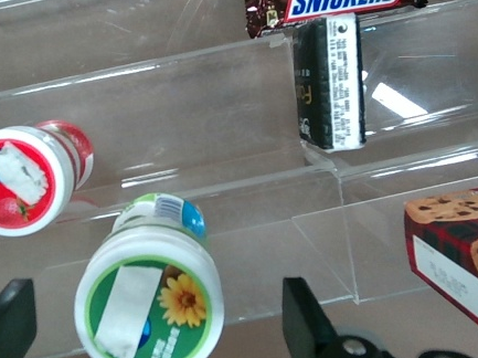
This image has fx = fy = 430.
(1) You're looking through the wrist camera. How would you move to aim straight at the sunflower at pixel (149, 304)?
Solution: 0.4 cm to the left and 0.6 cm down
